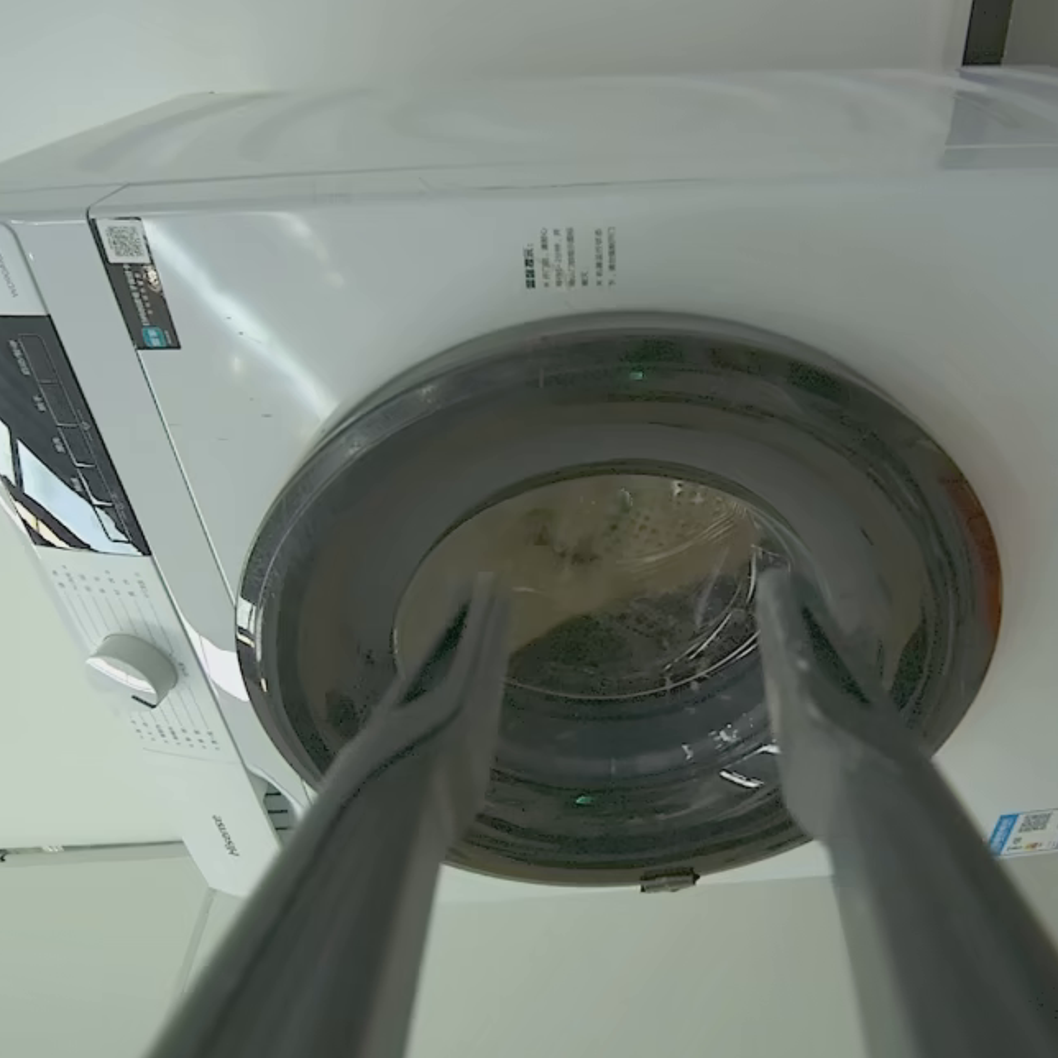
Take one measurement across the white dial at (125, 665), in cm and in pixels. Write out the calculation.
Physical size ~ 5.3 cm
Edge pixels: (96, 650), (170, 690)
Size in the image = sqrt((170 - 96)**2 + (690 - 650)**2) = 84 px
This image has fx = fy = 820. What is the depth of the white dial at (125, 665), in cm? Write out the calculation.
Distance from the camera = focal length * physical size / size in the image = 820 * 5.3 / 84 = 51.7 cm
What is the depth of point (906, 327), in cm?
43.8
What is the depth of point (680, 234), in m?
0.40
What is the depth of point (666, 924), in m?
1.46
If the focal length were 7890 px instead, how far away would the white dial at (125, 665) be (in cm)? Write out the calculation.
Distance from the camera = focal length * physical size / size in the image = 7890 * 5.3 / 84 = 497.8 cm
